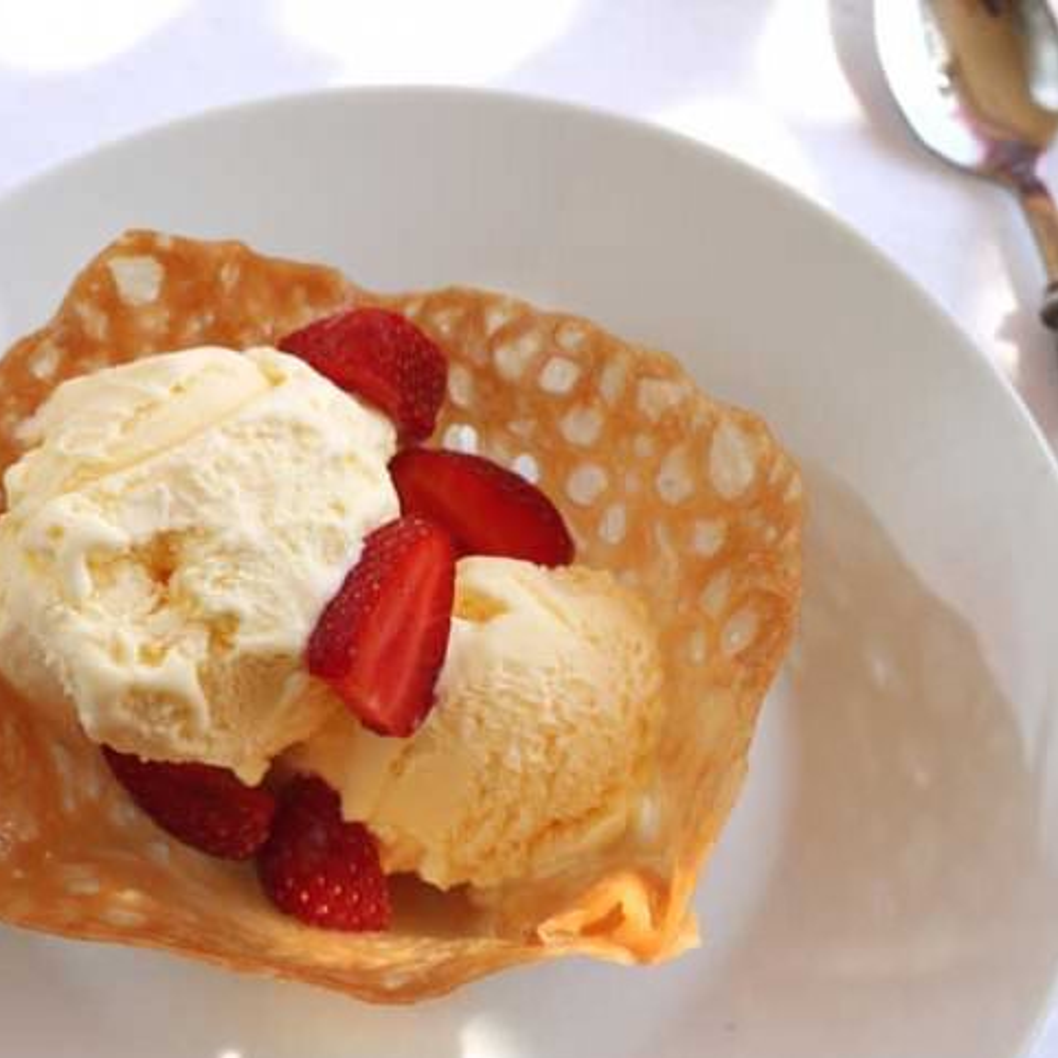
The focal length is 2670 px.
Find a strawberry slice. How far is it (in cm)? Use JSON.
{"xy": [389, 626], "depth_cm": 38.9}
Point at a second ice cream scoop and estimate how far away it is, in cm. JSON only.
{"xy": [510, 734], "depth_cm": 40.2}
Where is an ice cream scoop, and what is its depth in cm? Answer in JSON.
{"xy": [185, 549], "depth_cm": 38.7}
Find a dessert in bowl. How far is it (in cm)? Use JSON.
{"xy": [345, 622], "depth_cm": 38.7}
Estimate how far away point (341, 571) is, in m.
0.394
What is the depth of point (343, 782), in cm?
41.0
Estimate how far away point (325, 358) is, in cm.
41.8
